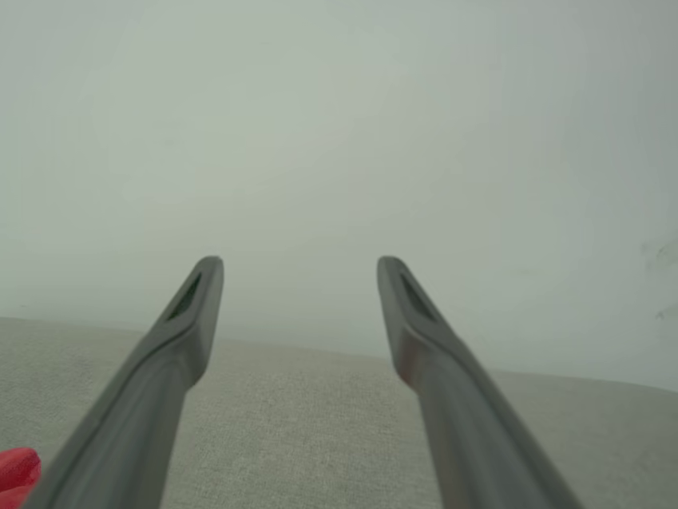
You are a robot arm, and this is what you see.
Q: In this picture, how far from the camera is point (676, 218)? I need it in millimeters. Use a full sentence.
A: Point (676, 218) appears at a camera distance of 561mm.
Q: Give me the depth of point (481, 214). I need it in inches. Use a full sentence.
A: Measured from the camera, point (481, 214) is 22.8in away.
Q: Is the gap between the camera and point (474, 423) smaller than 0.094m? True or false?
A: true
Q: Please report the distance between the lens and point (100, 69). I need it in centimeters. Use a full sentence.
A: From where the picture was taken, point (100, 69) is about 56.7cm away.
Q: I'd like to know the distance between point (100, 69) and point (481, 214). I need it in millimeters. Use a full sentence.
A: The vector from point (100, 69) to point (481, 214) has a length of 625mm.
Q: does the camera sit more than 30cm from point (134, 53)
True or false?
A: true
